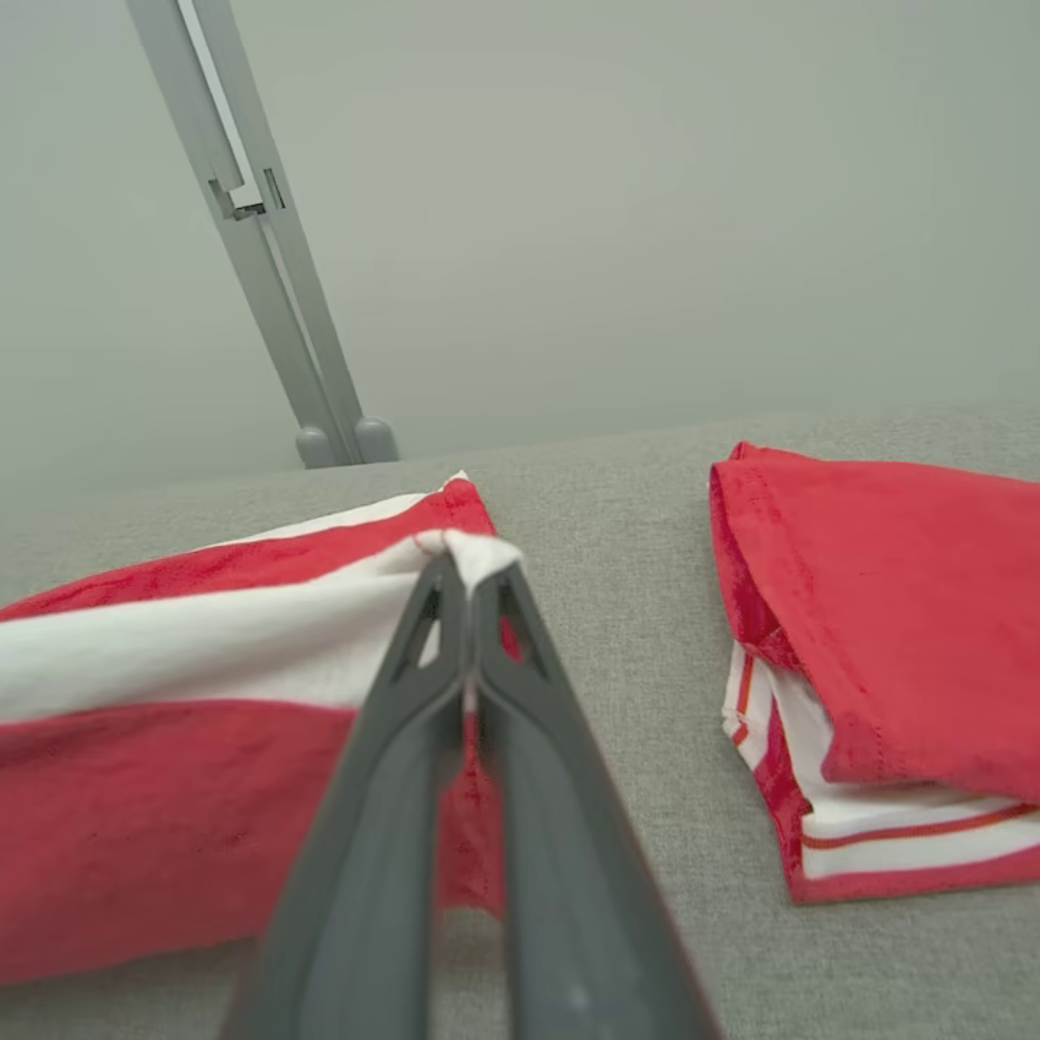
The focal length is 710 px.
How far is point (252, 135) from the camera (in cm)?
62.7
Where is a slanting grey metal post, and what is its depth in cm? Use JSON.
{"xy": [344, 438], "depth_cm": 81.7}
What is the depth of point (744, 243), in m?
0.625
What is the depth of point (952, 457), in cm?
35.9
